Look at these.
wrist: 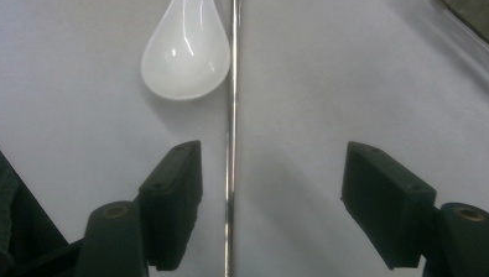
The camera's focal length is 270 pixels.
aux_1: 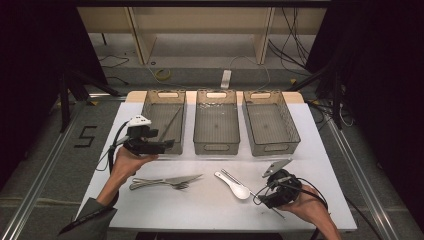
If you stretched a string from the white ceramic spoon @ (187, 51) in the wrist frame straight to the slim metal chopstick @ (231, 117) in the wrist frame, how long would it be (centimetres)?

4.0 centimetres

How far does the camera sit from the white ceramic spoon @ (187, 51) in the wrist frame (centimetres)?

13.8 centimetres

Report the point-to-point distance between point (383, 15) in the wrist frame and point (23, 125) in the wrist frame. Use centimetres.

20.7 centimetres

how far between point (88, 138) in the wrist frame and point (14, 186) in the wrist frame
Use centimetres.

4.3 centimetres

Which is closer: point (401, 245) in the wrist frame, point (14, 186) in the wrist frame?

Point (401, 245) in the wrist frame

